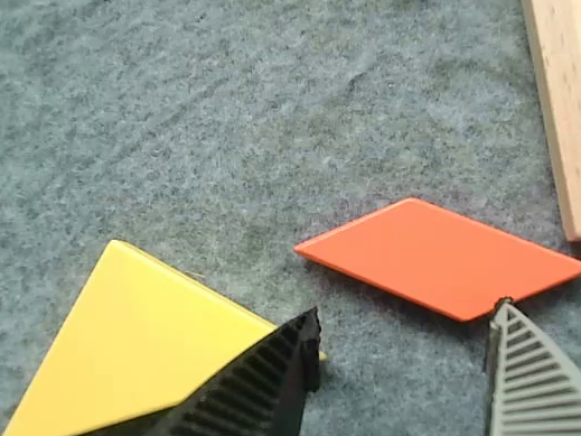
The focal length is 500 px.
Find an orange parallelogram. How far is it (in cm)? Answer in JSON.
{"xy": [441, 258], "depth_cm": 12.8}
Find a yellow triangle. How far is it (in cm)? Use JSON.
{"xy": [127, 343], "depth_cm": 13.4}
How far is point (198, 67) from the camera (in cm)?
15.1
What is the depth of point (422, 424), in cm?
13.2
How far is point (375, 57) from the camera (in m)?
0.145
